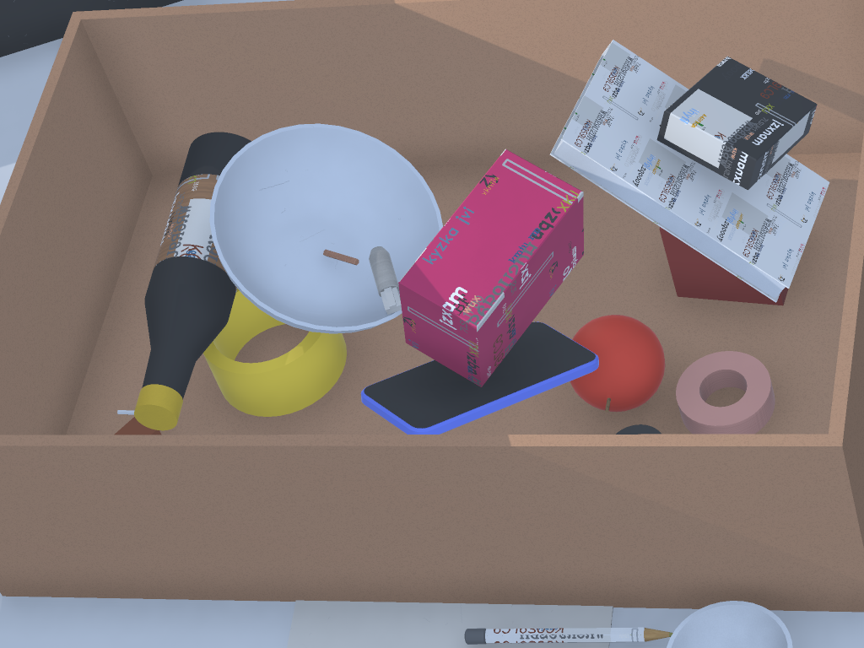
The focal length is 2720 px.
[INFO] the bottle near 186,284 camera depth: 1.87 m
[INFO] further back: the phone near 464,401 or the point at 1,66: The point at 1,66
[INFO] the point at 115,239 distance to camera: 2.04 m
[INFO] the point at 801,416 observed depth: 1.80 m
